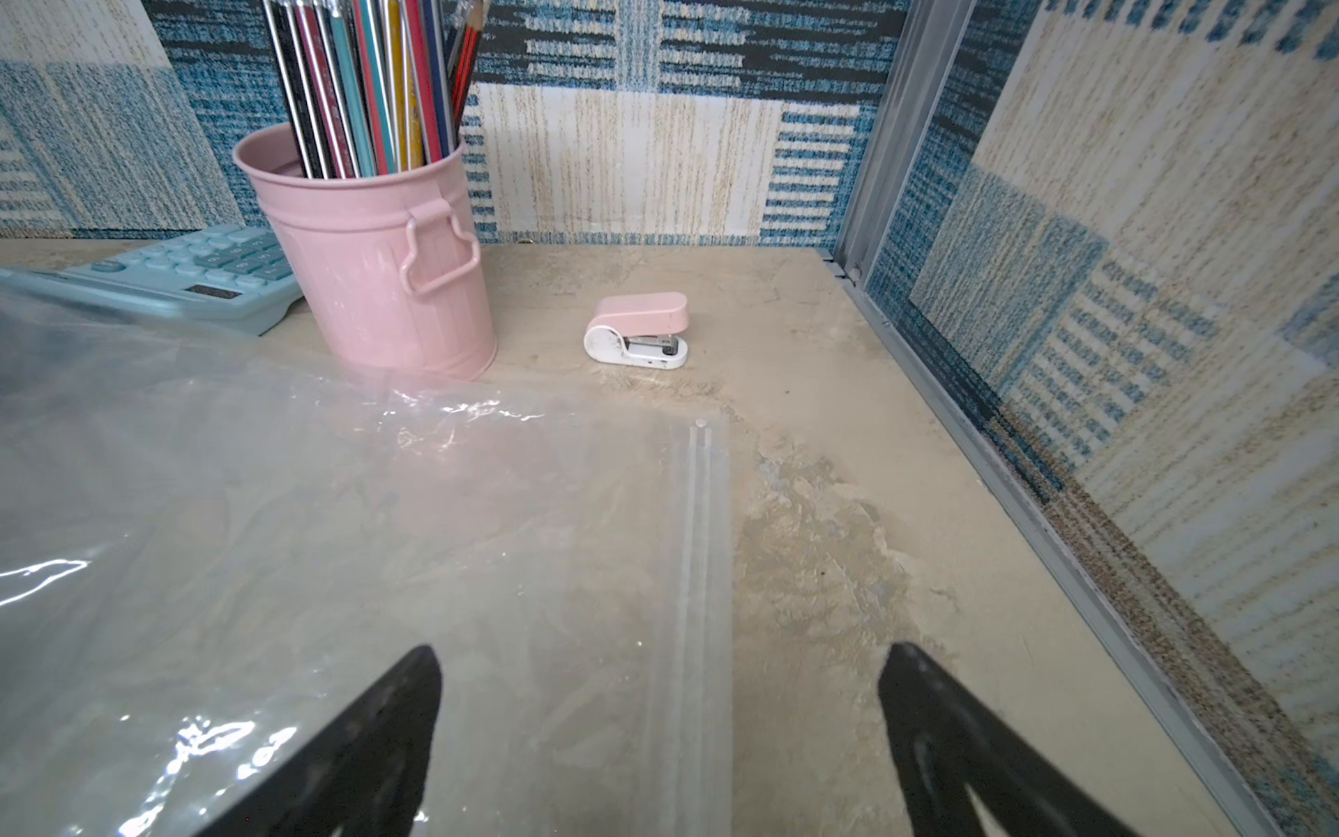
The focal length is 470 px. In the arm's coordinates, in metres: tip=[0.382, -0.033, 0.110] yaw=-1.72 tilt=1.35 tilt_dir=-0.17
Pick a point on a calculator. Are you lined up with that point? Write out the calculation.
Calculator: at (216, 274)
Where the gripper would land if lowered vertically: (636, 814)
Offset right in the picture ≈ -0.287 m
Offset up in the picture ≈ 0.243 m
Picture right, in the arm's axes = (cos(yaw), sin(yaw)) = (cos(-1.72), sin(-1.72)) = (-0.149, -0.989)
Picture up, in the arm's axes = (-sin(yaw), cos(yaw)) = (0.989, -0.149)
Move = offset right * picture right + offset up * picture up = -0.287 * (-0.149, -0.989) + 0.243 * (0.989, -0.149) = (0.283, 0.248) m
Goal = tip + move = (0.382, -0.033) + (0.283, 0.248) = (0.665, 0.215) m
Length of the move = sqrt(0.283^2 + 0.248^2) = 0.376 m
Lined up (within 0.02 m)? 0.376 >= 0.02, so no
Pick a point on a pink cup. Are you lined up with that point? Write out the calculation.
Pink cup: at (379, 242)
Where the gripper would land if lowered vertically: (636, 814)
Offset right in the picture ≈ -0.131 m
Offset up in the picture ≈ 0.166 m
Picture right, in the arm's axes = (cos(yaw), sin(yaw)) = (cos(-1.72), sin(-1.72)) = (-0.149, -0.989)
Picture up, in the arm's axes = (-sin(yaw), cos(yaw)) = (0.989, -0.149)
Move = offset right * picture right + offset up * picture up = -0.131 * (-0.149, -0.989) + 0.166 * (0.989, -0.149) = (0.184, 0.105) m
Goal = tip + move = (0.382, -0.033) + (0.184, 0.105) = (0.566, 0.072) m
Length of the move = sqrt(0.184^2 + 0.105^2) = 0.212 m
Lined up (within 0.02 m)? 0.212 >= 0.02, so no
